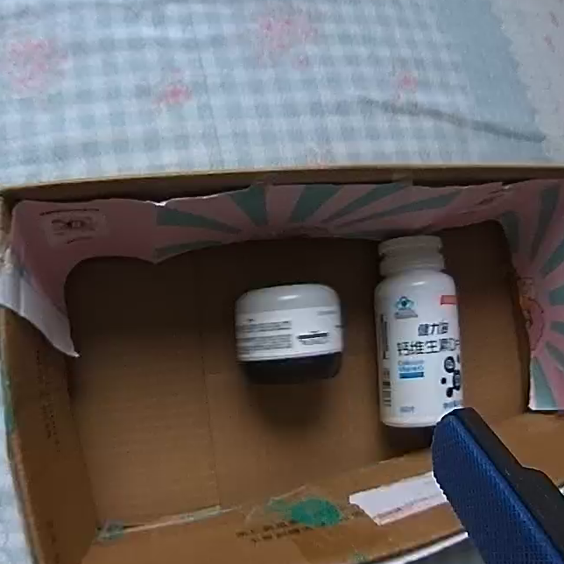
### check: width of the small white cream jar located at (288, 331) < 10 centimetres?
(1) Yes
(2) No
(1) Yes

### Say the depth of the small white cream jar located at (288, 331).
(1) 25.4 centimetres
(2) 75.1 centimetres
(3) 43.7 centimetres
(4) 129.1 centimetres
(1) 25.4 centimetres

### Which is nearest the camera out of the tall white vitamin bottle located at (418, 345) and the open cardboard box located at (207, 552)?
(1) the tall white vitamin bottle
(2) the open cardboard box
(2) the open cardboard box

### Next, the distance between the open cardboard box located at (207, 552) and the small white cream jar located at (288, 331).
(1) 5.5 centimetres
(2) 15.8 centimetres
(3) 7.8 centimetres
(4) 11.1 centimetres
(4) 11.1 centimetres

